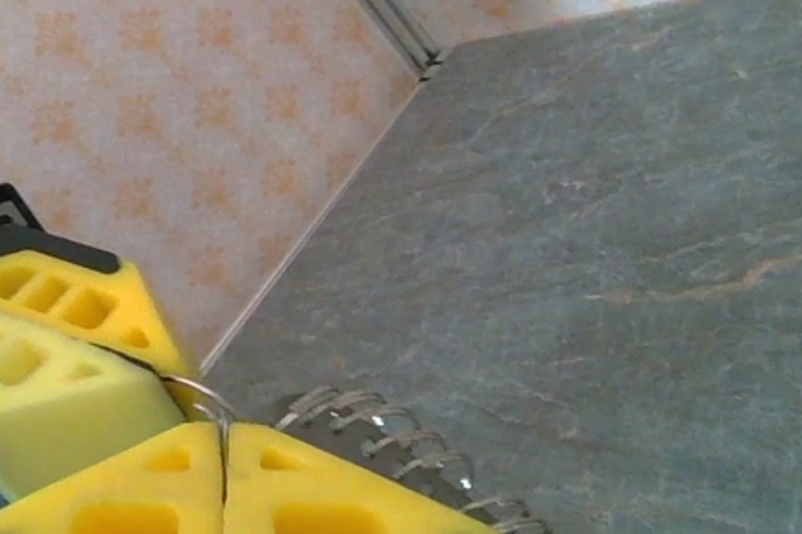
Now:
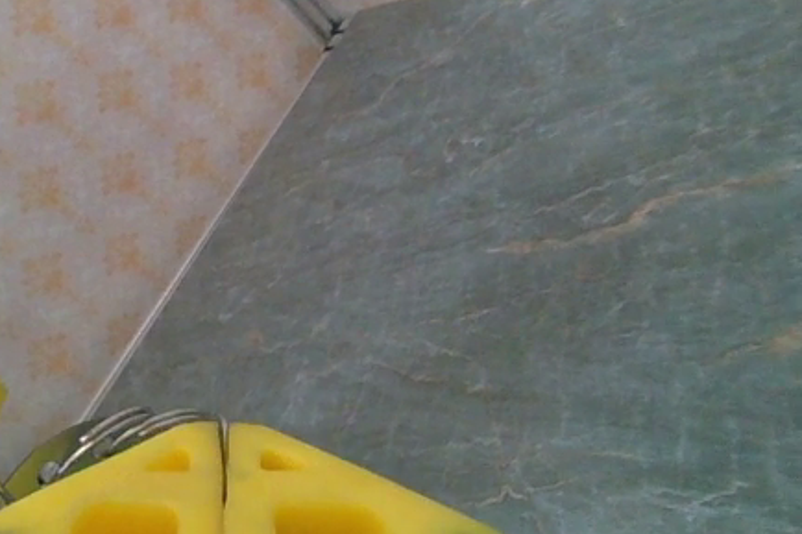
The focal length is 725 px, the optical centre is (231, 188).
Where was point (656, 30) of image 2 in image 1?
[781, 85]
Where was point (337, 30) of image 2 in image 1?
[433, 61]
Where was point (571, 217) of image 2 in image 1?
[678, 270]
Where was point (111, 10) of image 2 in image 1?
[214, 30]
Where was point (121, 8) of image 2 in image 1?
[223, 28]
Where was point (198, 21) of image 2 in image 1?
[297, 45]
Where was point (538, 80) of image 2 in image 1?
[647, 127]
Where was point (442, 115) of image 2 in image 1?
[542, 155]
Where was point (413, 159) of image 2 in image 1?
[509, 198]
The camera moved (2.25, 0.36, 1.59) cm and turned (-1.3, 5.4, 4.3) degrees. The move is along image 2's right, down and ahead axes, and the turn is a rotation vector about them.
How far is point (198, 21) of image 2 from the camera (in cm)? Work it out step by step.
Match in image 1: (297, 45)
Lens distortion: small
Without the rotation = (297, 45) rotated by (1.3, -5.4, -4.3) degrees = (217, 26)
Disparity in x = 217 − 198 = 19 px
Pixels from centre = 217 − 231 = -14 px
Depth = (focal length × move right − pixels from centre × move ahead) / disparity = (725 × 2.25 − (-14) × 1.59) / 19 = (1631.25 − (-22.26)) / 19 = 1653.51 / 19 = 87.0 cm
